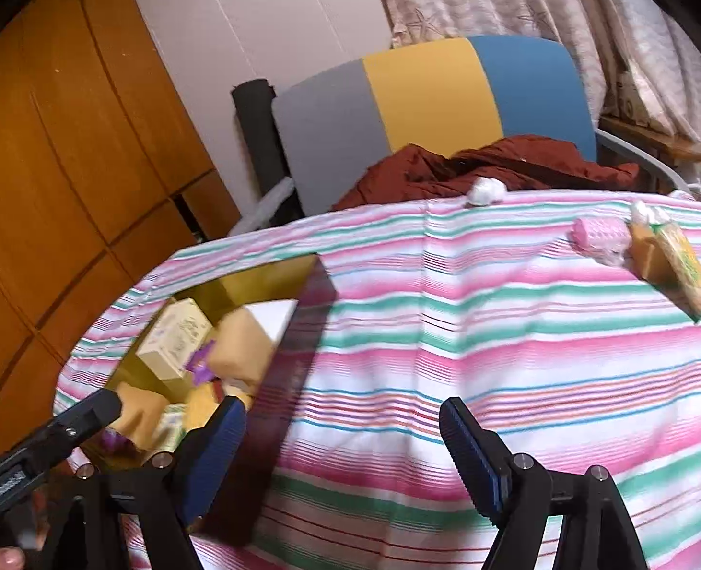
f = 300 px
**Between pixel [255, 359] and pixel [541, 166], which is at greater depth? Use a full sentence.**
Checking pixel [255, 359] against pixel [541, 166], the farther from the camera turns out to be pixel [541, 166].

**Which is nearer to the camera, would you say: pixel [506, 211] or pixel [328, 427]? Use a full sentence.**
The nearer to the camera, of pixel [506, 211] and pixel [328, 427], is pixel [328, 427].

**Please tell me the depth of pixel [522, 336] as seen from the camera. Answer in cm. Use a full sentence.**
Relative to the camera, pixel [522, 336] sits at a depth of 19.7 cm.

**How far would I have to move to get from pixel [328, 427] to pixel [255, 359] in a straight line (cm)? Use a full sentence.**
A straight line from pixel [328, 427] to pixel [255, 359] would be 7.5 cm long.

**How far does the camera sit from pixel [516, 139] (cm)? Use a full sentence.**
The distance between the camera and pixel [516, 139] comes out to 50.5 cm.

